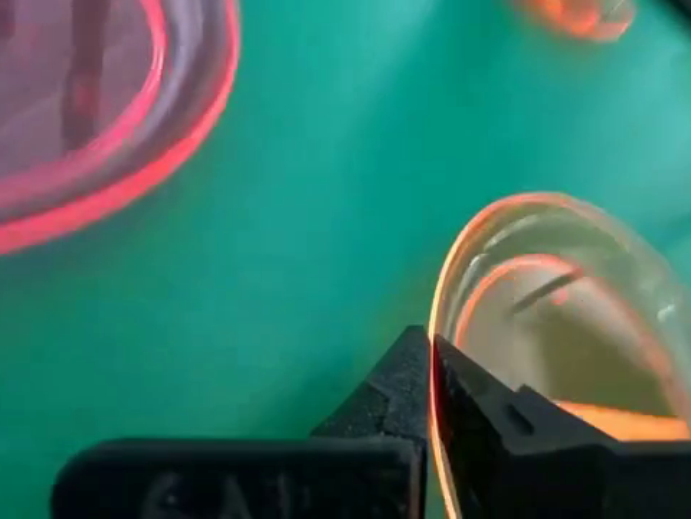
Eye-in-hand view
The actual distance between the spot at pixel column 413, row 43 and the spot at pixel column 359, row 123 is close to 6.5 cm.
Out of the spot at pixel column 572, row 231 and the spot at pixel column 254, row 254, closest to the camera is the spot at pixel column 254, row 254.
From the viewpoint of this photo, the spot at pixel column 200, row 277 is 11.6 cm away.
